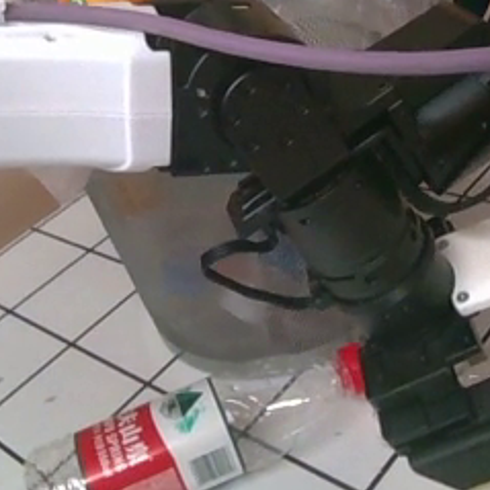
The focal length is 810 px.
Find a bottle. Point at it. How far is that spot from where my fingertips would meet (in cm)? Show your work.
Where the fingertips would meet: pixel (251, 485), depth: about 9.3 cm
Bottle: pixel (167, 450), depth: about 47.4 cm
Ahead = object depth - fingertip depth = 47.4 - 9.3 = 38.1 cm
Right of the fingertips: about -4.1 cm
Down from the fingertips: about 12.0 cm
Distance = sqrt(ahead^2 + right^2 + down^2) = sqrt(38.1^2 + (-4.1)^2 + 12.0^2) = 40.2 cm
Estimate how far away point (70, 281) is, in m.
0.760
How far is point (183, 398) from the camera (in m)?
0.494
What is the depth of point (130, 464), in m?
0.472
